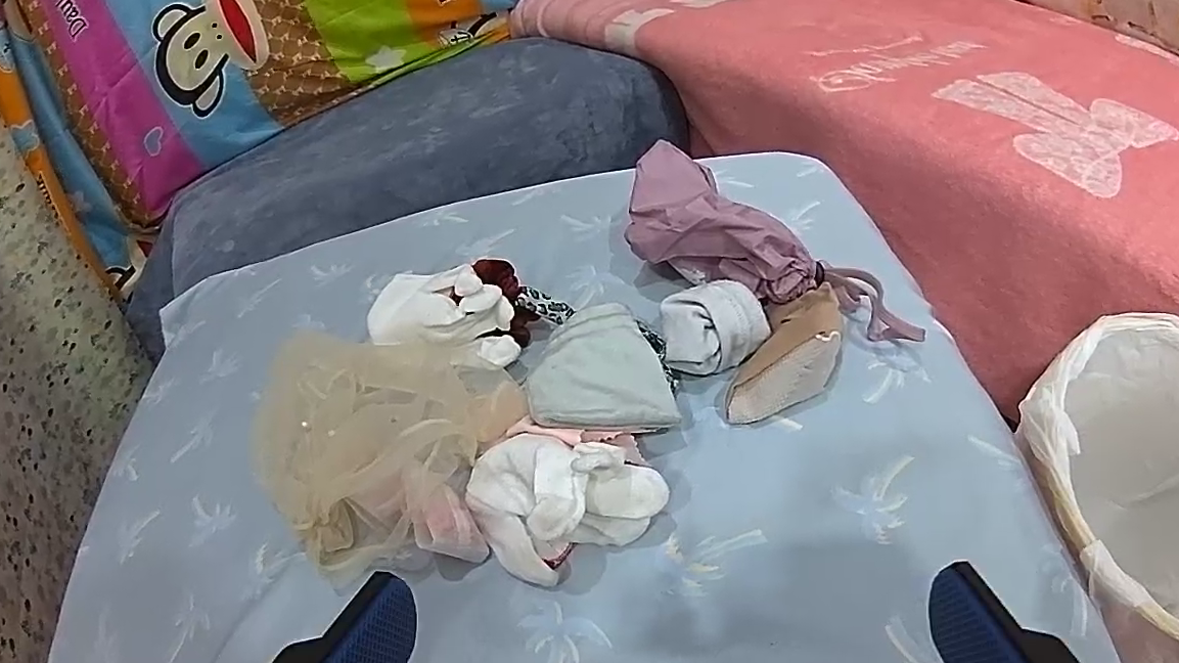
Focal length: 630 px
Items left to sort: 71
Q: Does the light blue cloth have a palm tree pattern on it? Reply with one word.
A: Yes
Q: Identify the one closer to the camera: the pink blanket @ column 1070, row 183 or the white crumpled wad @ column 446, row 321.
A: Looks like the white crumpled wad.
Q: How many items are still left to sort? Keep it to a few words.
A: 71 items
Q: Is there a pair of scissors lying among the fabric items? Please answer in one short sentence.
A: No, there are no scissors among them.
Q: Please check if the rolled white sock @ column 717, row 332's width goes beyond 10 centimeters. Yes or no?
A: no
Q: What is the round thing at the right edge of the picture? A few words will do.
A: A bin with a white liner
